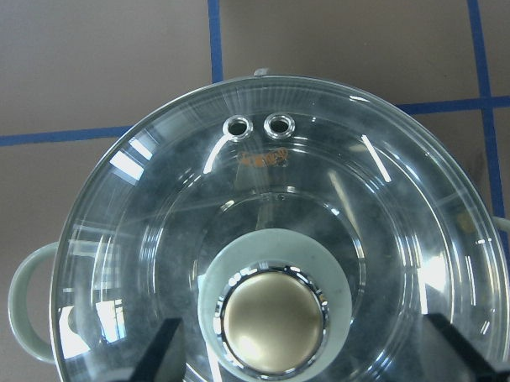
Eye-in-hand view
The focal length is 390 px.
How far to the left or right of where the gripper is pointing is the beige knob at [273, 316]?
0.011 m left
